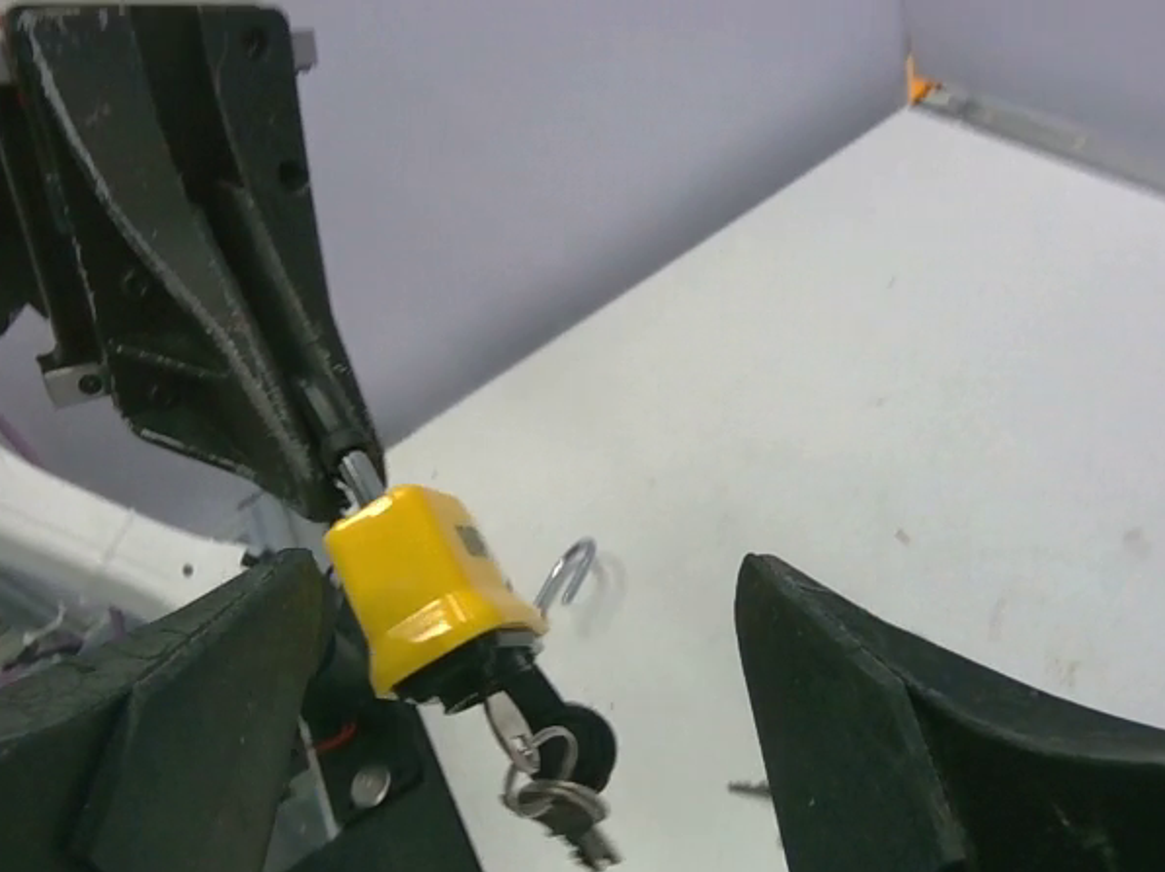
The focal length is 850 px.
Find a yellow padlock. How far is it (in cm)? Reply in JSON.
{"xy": [447, 625], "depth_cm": 15.1}
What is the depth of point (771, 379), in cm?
69.8
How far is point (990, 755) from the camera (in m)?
0.07
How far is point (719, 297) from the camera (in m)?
0.79
